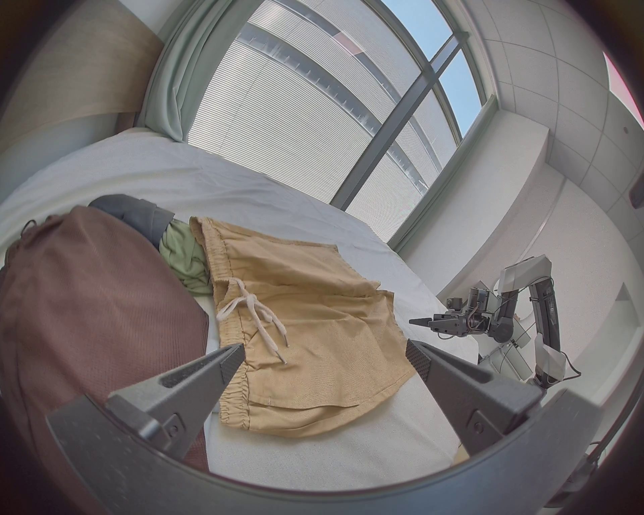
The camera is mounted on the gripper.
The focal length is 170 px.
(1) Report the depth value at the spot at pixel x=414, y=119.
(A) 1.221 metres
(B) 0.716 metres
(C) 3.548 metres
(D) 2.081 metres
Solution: A
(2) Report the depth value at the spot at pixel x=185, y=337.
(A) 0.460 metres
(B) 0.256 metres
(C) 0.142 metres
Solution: C
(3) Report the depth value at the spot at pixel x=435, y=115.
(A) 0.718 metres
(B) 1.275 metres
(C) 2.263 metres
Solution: B
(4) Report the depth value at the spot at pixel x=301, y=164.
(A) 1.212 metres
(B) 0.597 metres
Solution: A
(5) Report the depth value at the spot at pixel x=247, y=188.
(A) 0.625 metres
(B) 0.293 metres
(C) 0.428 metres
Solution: A
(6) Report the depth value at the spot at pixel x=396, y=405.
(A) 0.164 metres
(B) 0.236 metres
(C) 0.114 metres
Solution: B
